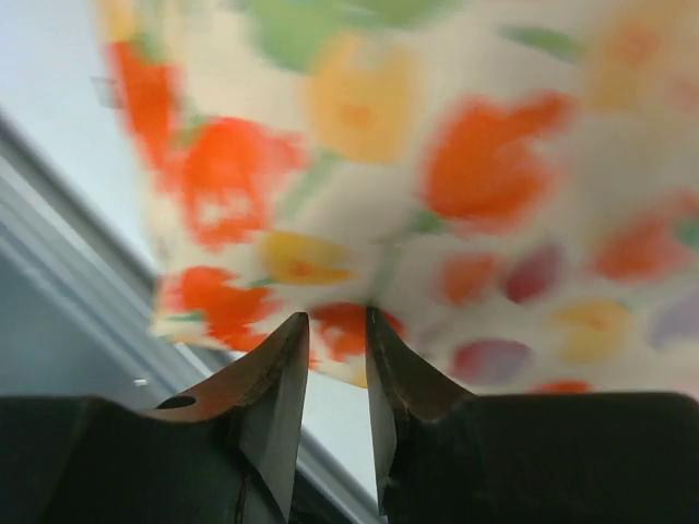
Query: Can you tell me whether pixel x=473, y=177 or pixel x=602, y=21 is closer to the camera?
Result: pixel x=602, y=21
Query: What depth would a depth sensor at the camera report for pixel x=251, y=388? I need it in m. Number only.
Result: 0.082
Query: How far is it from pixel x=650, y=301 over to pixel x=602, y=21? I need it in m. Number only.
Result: 0.089
